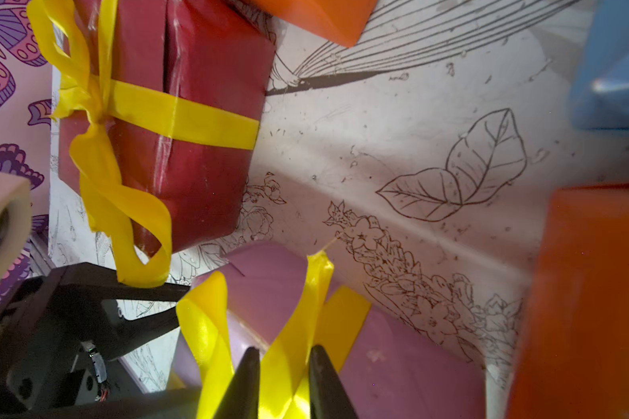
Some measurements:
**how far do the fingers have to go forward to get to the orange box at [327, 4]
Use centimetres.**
Approximately 8.1 centimetres.

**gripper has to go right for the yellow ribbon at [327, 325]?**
Yes

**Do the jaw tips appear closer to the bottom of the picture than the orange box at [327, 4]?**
Yes.

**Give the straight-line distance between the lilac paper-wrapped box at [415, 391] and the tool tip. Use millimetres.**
Looks like 55 millimetres.

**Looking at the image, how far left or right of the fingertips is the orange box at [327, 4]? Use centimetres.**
1.9 centimetres to the right to line up with the orange box at [327, 4].

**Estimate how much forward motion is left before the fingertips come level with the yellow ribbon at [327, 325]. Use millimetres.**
25 millimetres forward.

